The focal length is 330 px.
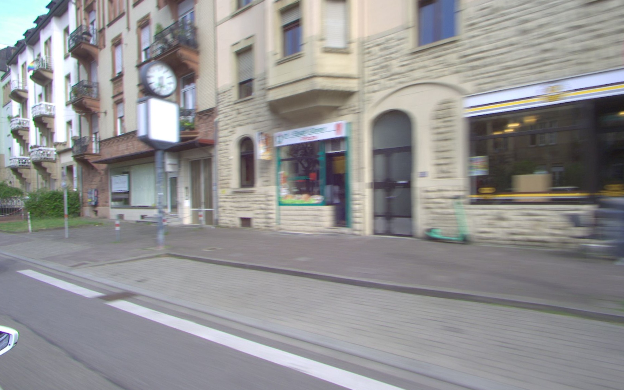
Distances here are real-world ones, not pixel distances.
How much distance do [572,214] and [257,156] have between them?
10.1 metres

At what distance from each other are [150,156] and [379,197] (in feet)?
45.9

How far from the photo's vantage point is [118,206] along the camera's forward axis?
2108 cm

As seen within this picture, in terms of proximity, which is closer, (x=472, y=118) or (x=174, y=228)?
(x=472, y=118)

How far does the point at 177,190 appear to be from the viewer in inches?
704

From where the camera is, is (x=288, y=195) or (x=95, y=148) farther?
(x=95, y=148)

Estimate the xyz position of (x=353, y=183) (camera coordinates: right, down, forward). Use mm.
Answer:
(1299, -341, 10409)

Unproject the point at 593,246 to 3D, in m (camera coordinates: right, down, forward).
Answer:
(5.82, 1.02, 6.86)

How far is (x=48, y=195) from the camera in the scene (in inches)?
894

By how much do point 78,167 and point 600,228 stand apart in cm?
2964

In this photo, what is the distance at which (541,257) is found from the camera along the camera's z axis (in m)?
6.67

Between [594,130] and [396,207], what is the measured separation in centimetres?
486

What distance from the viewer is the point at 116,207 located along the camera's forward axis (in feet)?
70.3

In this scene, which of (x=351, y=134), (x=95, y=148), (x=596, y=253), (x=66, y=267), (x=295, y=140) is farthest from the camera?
(x=95, y=148)

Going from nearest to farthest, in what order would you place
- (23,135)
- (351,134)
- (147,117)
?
(147,117), (351,134), (23,135)

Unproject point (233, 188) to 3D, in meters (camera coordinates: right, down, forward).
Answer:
(-3.31, -0.26, 14.15)

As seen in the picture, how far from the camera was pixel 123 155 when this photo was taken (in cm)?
1867

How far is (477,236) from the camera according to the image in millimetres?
8280

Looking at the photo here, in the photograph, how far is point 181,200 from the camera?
1663 cm

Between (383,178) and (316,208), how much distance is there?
8.16ft

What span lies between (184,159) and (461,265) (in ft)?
46.0

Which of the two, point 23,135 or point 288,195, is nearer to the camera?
point 288,195

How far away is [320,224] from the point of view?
36.6ft
